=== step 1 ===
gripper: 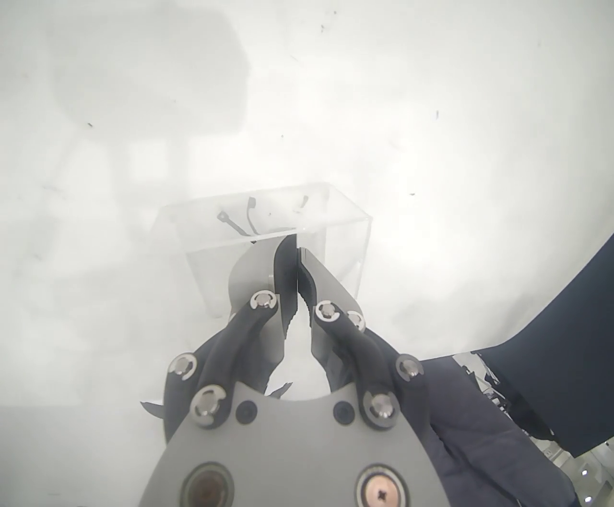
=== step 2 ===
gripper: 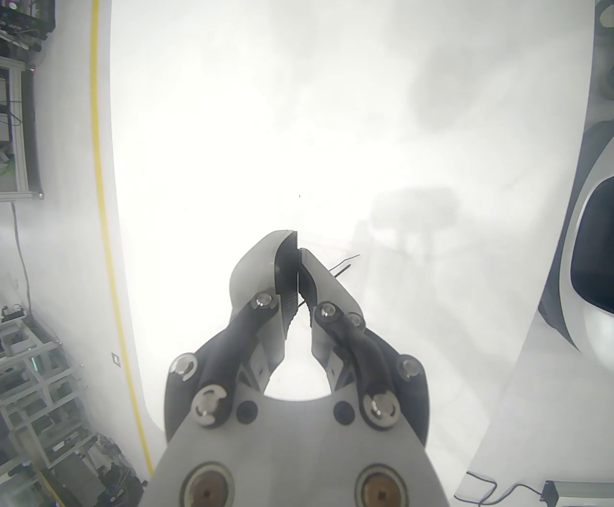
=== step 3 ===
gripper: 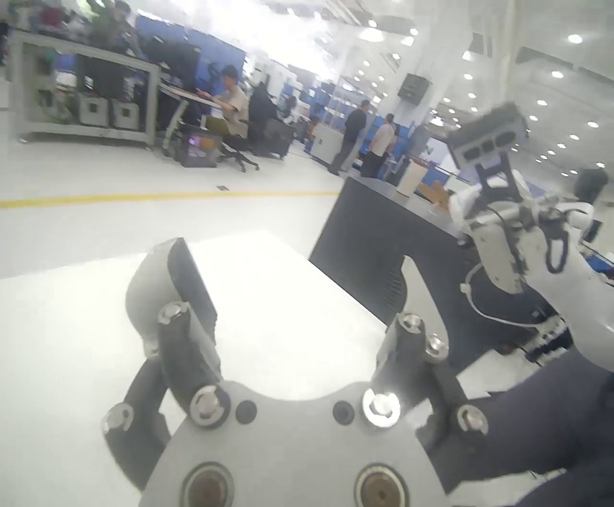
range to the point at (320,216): 3.114 m.
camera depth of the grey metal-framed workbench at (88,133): 2.237 m.
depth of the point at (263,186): 3.162 m.
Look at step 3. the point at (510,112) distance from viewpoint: 0.198 m.
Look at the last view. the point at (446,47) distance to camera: 4.901 m.
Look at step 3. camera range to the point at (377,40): 5.488 m.
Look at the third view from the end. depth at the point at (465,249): 0.204 m.
